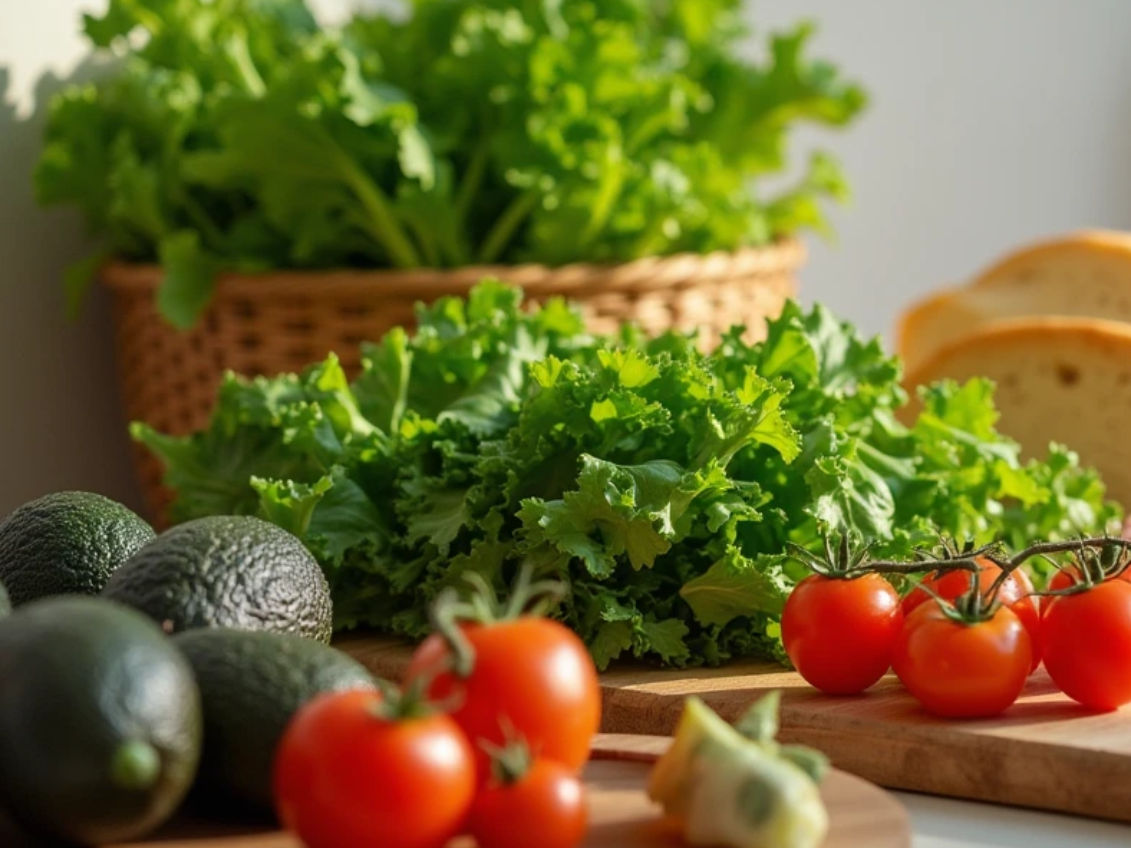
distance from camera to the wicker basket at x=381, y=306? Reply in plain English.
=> From where the picture was taken, the wicker basket at x=381, y=306 is about 108.0 cm away.
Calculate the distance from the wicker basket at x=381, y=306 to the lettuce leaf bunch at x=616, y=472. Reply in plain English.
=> The distance separating the wicker basket at x=381, y=306 and the lettuce leaf bunch at x=616, y=472 is roughly 18.3 cm.
